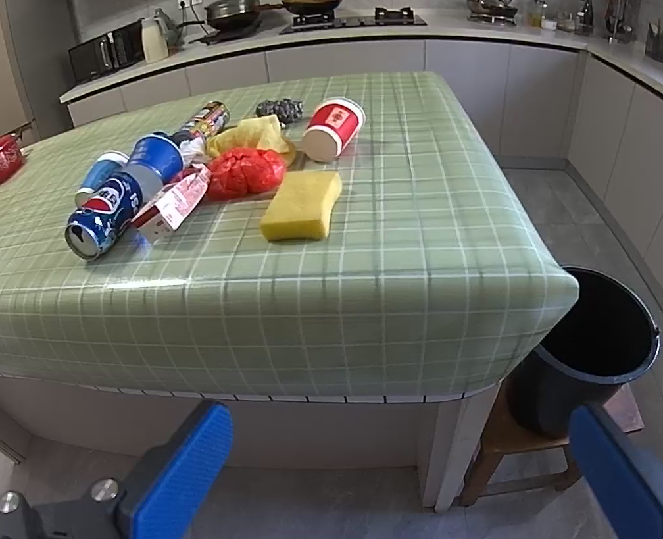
Is the camera more than 18 centimeters away from point [292, 275]? Answer yes or no.

yes

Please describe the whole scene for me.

A kitchen has a table covered with a checked cloth, and a cluster of cups, cans and crumpled items lies on it. A dark bucket sits on a wooden stool beside the table, and pale cabinets with a cooking counter curve around behind. Two blue gripper fingers reach in from the bottom of the view.

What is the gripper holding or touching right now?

Nothing, it's empty.

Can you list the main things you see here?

There are cans, paper cups, a yellow sponge, crumpled red and yellow items, a small carton, a table with a checked cloth, a dark bucket on a stool, and a kitchen counter with pans and stoves.

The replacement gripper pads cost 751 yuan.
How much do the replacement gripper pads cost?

The replacement gripper pads cost 751 yuan.

